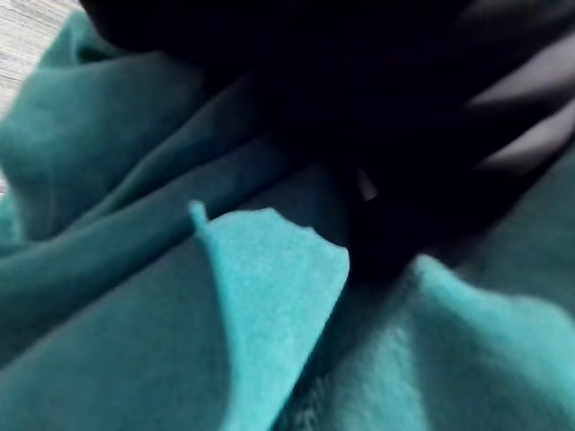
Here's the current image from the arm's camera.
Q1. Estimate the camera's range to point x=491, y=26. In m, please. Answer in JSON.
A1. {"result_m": 0.058}

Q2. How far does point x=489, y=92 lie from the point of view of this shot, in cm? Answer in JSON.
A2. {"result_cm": 7.0}

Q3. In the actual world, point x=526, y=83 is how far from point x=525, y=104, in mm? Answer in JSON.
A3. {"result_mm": 5}

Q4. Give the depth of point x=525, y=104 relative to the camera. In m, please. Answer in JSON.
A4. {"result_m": 0.071}

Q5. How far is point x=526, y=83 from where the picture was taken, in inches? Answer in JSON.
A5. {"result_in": 2.7}

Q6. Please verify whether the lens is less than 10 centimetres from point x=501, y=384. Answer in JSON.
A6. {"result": true}

